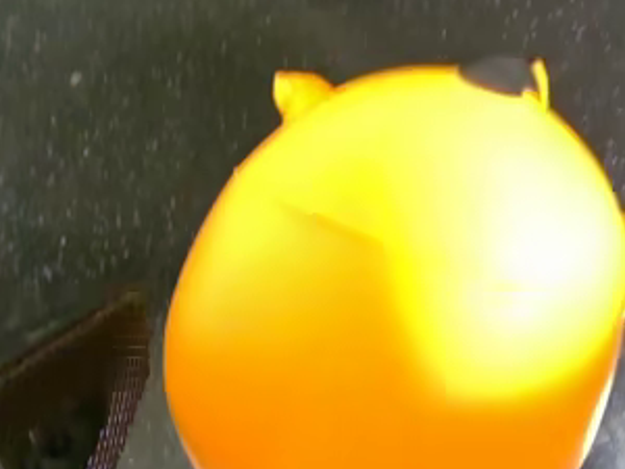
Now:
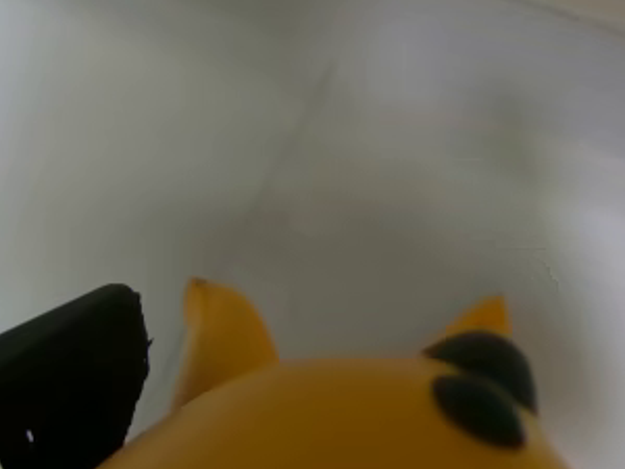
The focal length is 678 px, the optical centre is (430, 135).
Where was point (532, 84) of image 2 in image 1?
out of view
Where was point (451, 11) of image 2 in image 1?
out of view
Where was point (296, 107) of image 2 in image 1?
out of view
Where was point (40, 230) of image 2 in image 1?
out of view
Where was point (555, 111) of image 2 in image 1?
out of view
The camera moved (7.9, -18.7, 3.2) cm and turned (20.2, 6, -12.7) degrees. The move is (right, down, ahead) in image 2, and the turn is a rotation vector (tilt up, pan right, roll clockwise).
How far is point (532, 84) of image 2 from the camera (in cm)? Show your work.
In image 1: out of view, so can't triangulate
Depth ≈ 20.9 cm
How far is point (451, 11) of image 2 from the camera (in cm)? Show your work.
In image 1: out of view, so can't triangulate
Depth ≈ 22.1 cm
